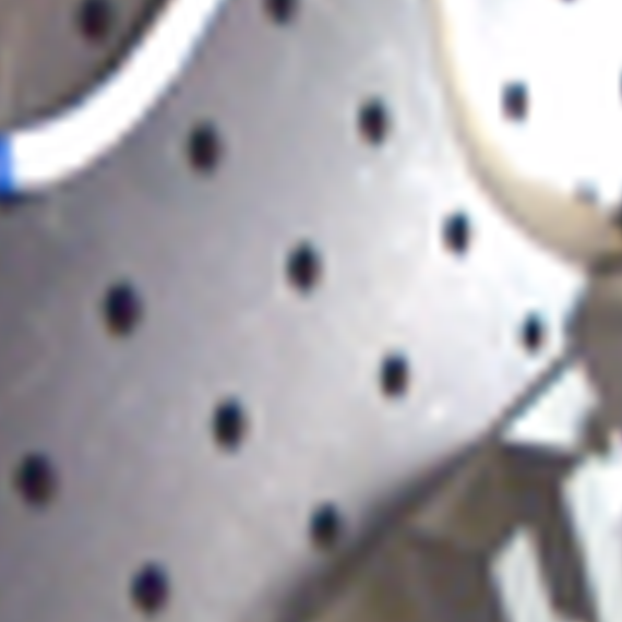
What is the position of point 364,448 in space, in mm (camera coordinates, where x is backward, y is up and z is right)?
(-228, -19, 10)

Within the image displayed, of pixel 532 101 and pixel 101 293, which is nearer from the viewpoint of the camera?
pixel 101 293

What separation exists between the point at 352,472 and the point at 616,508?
0.223 feet

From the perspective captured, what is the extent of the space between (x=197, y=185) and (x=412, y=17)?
51mm

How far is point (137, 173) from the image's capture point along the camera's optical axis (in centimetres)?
20.1

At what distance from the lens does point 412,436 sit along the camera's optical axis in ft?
0.769

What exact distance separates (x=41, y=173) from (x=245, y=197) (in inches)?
1.56

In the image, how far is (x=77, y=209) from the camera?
19.6cm

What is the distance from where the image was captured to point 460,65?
0.162 m

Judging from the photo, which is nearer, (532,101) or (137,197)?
(137,197)

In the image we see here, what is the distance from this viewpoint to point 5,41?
0.188m

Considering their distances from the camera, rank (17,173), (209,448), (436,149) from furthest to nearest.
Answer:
(436,149) → (209,448) → (17,173)

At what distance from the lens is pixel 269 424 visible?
0.217 metres

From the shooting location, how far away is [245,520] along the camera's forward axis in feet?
0.704

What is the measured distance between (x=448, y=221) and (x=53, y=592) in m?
0.096

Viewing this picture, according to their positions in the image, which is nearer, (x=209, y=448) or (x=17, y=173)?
(x=17, y=173)

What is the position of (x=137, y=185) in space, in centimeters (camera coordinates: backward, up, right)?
(-20.1, 1.5, -2.8)

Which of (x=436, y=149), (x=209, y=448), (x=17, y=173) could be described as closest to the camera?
(x=17, y=173)

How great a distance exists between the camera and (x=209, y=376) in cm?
21.0

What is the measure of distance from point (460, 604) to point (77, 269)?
8.3 centimetres

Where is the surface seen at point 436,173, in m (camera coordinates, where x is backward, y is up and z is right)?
(-0.235, 0.019, 0.024)

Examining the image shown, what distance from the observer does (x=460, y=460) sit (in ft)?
0.790

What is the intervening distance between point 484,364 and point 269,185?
0.055 m
